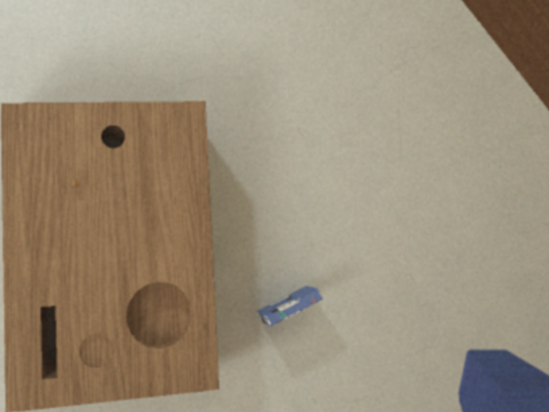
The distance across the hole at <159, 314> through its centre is 48 mm.
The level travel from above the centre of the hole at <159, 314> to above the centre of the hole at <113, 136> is 136 mm.
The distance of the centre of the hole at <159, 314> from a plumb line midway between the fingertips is 45 mm.
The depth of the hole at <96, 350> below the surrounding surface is 3 mm.
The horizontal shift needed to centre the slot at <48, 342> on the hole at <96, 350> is 34 mm.
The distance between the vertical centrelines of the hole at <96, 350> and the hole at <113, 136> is 155 mm.
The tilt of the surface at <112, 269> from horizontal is 0°.
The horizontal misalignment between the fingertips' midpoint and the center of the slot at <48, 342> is 75 mm.
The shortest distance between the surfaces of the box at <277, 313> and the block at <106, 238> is 47 mm.
